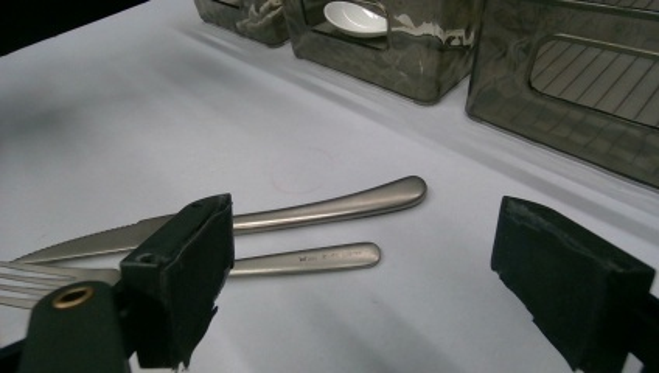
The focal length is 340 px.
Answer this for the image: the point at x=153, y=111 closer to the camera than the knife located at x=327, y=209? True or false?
false
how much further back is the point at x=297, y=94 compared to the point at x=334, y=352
13 centimetres
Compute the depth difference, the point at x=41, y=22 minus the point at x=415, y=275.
32 centimetres
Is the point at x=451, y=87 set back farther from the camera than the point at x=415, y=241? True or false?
true
